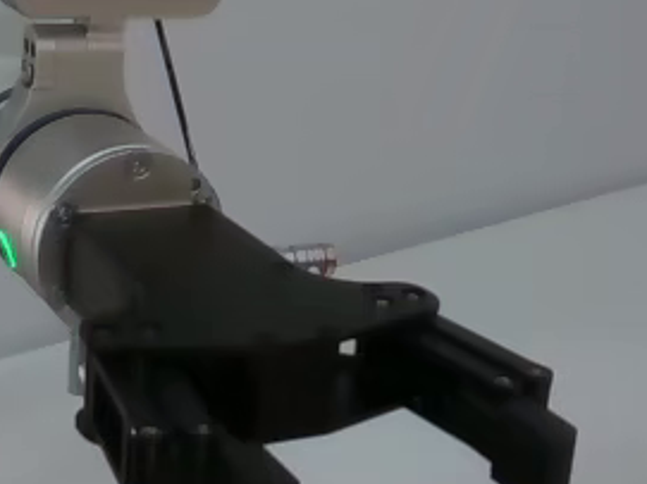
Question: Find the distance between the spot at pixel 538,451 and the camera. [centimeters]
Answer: I'd say 29.0 centimeters.

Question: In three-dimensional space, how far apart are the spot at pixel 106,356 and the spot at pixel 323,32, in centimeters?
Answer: Somewhere around 54.6 centimeters.

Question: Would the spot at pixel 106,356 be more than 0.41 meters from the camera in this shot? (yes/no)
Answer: No

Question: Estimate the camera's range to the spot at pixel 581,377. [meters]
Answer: 0.625 meters.

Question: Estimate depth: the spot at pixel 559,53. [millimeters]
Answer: I'd say 856 millimeters.

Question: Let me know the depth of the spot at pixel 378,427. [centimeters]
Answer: It's roughly 61.2 centimeters from the lens.

